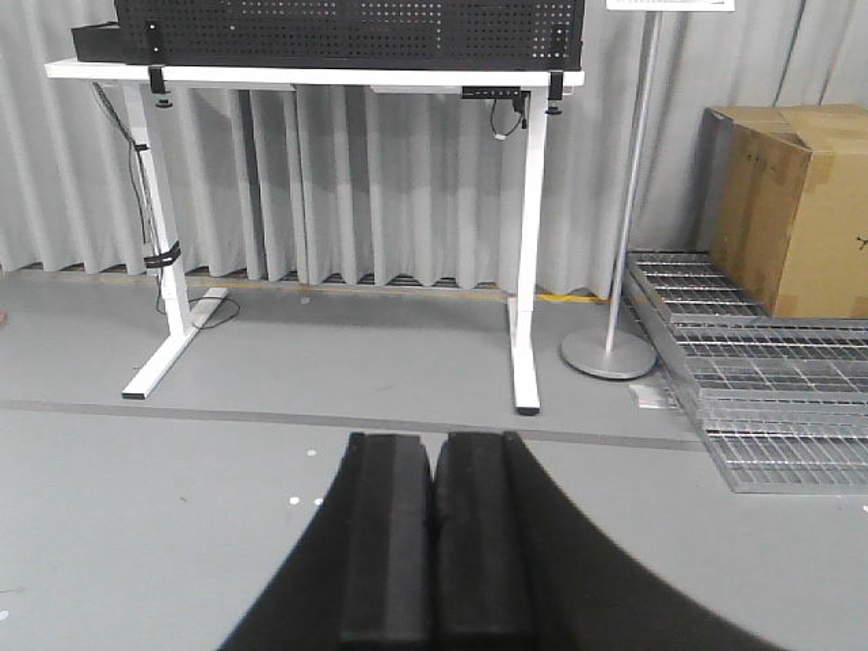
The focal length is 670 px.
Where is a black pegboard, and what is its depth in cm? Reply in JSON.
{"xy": [444, 34], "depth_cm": 143.2}
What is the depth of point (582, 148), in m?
2.195
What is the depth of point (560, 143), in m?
2.190
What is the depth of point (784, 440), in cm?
161.7
